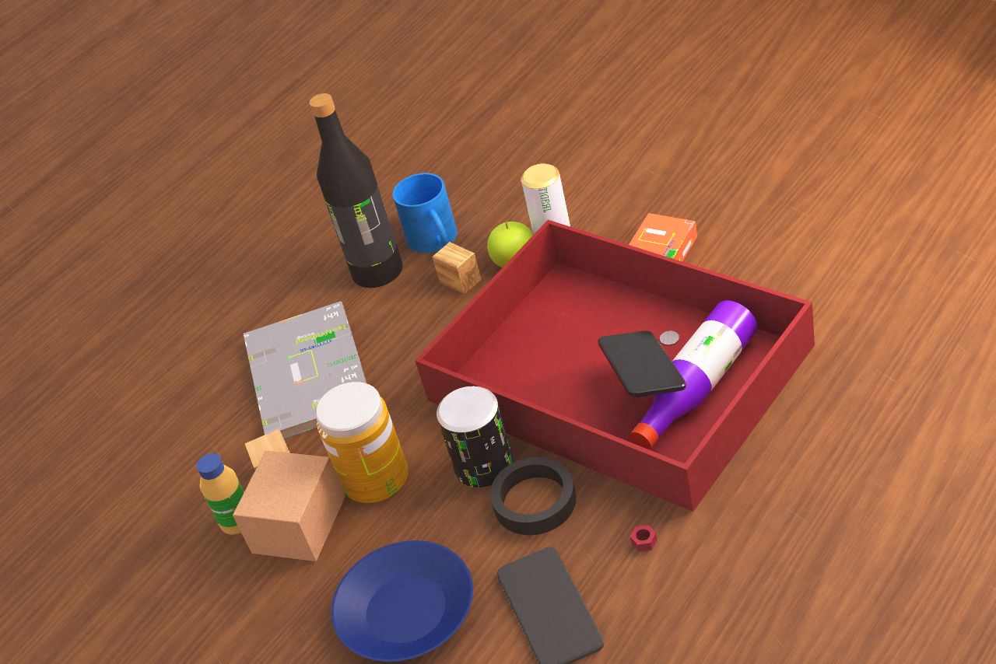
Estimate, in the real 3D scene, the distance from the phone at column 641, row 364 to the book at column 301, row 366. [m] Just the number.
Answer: 0.48
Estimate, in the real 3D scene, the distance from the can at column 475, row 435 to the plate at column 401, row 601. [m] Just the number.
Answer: 0.21
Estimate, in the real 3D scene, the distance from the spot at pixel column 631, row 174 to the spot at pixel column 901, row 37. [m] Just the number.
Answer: 0.50
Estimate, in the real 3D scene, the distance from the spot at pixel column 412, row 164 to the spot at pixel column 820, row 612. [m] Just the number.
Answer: 1.04
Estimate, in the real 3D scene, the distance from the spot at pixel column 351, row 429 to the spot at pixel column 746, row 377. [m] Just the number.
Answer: 0.50
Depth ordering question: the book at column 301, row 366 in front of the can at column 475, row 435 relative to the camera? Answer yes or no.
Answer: No.
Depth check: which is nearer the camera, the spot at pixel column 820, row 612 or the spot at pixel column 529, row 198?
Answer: spot at pixel column 820, row 612
